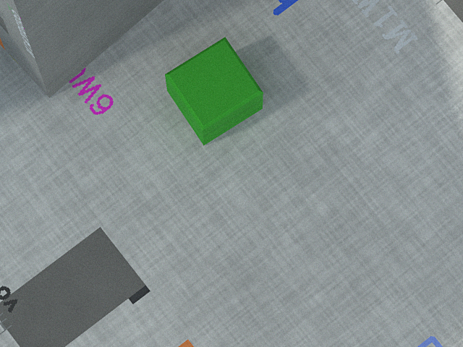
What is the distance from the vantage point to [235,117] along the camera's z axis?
33.37 inches

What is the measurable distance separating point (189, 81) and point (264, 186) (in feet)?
0.203

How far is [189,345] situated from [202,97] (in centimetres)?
11.3

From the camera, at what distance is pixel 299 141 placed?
2.824ft

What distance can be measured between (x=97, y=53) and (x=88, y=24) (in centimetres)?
4.4

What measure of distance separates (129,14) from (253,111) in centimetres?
7.3

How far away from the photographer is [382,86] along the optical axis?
2.845ft

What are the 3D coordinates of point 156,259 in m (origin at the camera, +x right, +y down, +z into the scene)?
(-0.035, 0.040, 0.848)

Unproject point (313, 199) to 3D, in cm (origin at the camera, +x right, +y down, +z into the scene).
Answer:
(3.8, 1.2, 85.4)

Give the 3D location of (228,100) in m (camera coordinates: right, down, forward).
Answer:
(-0.001, -0.033, 0.835)

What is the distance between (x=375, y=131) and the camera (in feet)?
2.828

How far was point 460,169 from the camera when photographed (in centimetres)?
85.7

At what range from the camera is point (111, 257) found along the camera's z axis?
848 mm

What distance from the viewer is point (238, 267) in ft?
2.777

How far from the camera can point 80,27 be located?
81.8 cm

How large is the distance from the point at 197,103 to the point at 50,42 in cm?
7.6

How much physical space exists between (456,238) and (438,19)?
0.351ft

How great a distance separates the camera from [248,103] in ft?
2.751
